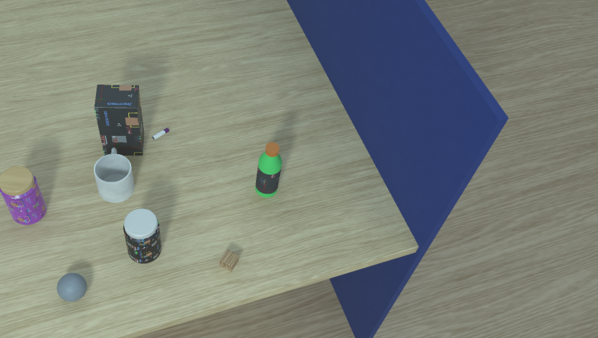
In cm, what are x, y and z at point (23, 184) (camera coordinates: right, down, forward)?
(-54.9, 3.2, 123.9)

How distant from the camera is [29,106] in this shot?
4.971ft

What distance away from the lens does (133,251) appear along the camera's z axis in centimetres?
127.0

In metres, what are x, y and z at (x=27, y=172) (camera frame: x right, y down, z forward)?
(-0.548, 0.008, 1.257)

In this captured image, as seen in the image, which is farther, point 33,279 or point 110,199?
point 110,199

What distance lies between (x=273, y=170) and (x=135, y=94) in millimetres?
342

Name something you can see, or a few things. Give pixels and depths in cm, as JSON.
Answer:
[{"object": "bottle", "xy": [269, 171], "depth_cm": 136.5}, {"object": "cube", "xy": [228, 260], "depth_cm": 130.9}]

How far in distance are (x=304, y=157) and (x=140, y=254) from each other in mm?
473

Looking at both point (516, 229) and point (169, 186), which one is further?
point (516, 229)

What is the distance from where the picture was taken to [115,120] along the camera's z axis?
1.36m

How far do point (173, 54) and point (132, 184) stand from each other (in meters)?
0.45

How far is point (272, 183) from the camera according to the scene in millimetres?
1406

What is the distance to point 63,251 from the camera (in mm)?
1306

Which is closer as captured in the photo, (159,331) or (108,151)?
(108,151)

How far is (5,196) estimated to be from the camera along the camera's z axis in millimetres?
1241

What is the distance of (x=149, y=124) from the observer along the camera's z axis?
5.022 ft

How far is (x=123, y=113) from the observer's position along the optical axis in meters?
1.35

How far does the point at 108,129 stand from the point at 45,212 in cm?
22.4
